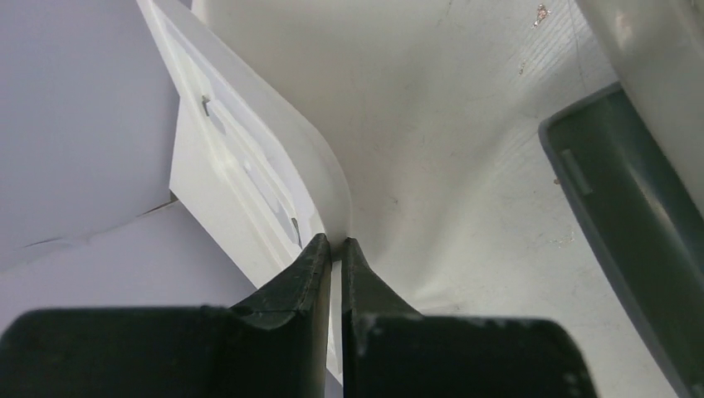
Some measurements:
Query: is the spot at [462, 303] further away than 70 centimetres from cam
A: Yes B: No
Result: B
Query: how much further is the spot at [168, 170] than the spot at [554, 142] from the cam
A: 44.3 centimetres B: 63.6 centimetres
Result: A
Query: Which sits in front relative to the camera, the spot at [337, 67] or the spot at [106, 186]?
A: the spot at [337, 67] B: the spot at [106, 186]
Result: A
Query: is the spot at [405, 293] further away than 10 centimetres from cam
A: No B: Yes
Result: B
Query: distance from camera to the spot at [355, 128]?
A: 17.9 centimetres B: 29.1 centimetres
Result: B
